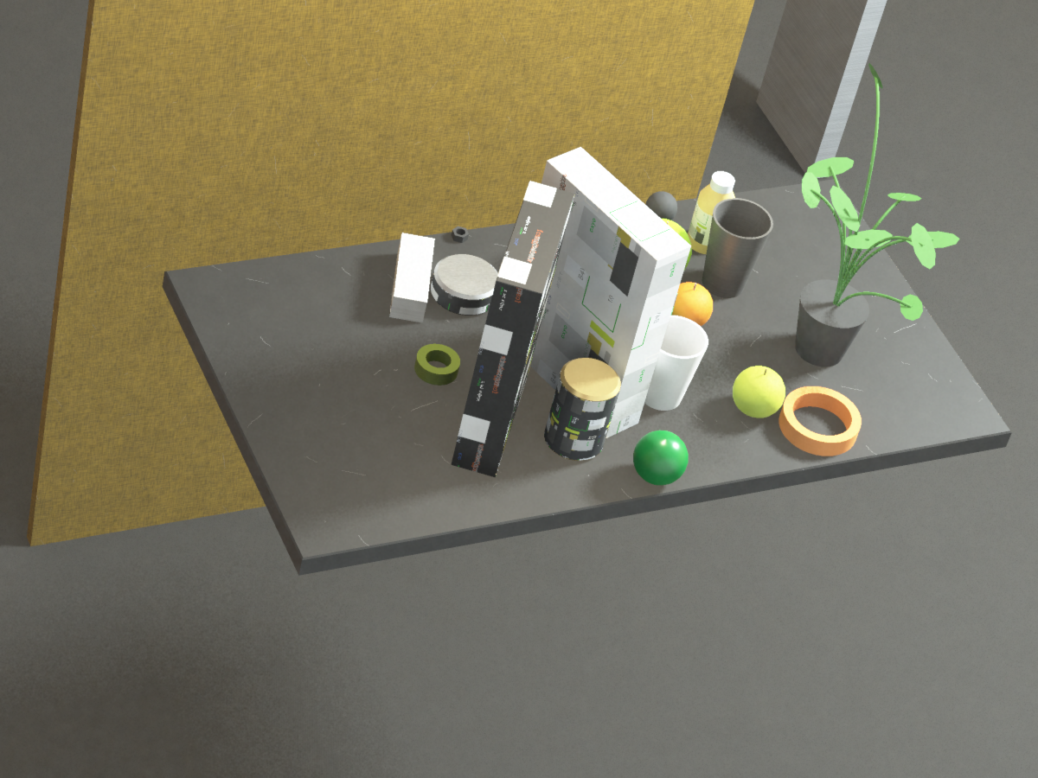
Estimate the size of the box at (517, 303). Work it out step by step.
Actual size ≈ 35.3 cm
Endpoints: (474, 471), (548, 187)
Size in pixels = √((548 - 474)² + (471 - 187)²) = 293 px
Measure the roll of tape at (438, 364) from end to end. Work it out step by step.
Actual size ≈ 5.2 cm
Endpoints: (416, 359), (457, 369)
Size in pixels = √((457 - 416)² + (369 - 359)²) = 42 px
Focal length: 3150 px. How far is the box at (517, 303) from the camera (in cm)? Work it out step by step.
Distance = focal length × actual size / size in pixels = 3150 × 35.3 / 293 = 379.5 cm
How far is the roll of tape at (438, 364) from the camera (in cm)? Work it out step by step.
Distance = focal length × actual size / size in pixels = 3150 × 5.2 / 42 = 390.0 cm
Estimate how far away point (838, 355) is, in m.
4.023
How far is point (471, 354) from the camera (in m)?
3.927
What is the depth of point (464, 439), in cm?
374.7
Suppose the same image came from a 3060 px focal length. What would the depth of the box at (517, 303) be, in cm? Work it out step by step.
Distance = focal length × actual size / size in pixels = 3060 × 35.3 / 293 = 368.7 cm
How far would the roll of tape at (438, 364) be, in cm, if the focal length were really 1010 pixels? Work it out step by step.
Distance = focal length × actual size / size in pixels = 1010 × 5.2 / 42 = 125.0 cm
